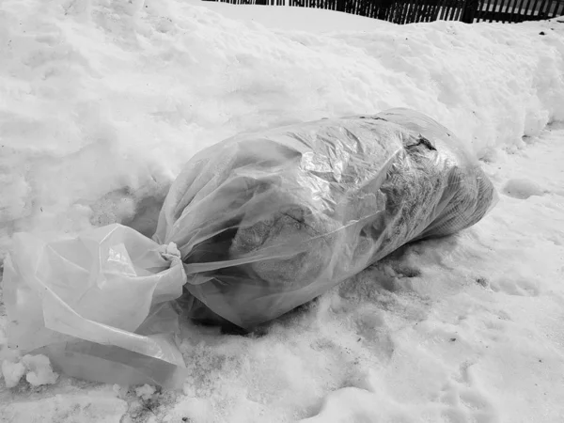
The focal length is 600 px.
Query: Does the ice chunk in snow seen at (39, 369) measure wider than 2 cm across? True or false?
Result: true
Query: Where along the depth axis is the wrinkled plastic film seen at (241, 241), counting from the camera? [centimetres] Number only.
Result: 109.8
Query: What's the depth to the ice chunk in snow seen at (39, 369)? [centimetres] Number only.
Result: 102.3
